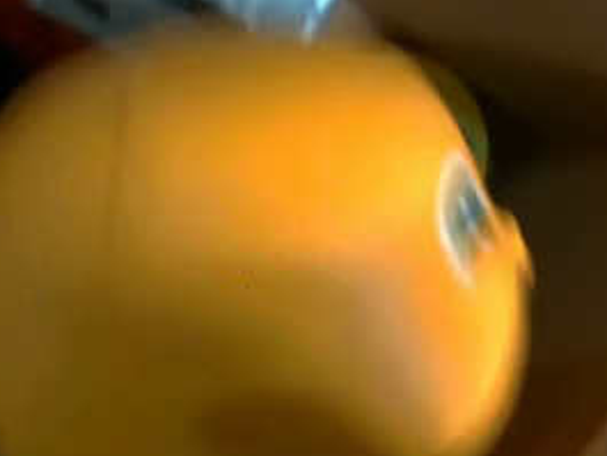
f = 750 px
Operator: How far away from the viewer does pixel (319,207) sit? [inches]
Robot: 2.9in.
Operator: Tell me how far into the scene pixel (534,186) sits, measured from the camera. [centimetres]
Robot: 18.4cm.
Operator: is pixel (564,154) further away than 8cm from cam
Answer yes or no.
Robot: Yes.
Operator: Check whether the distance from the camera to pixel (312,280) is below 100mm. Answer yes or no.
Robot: Yes.
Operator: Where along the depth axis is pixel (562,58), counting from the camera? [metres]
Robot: 0.145m.
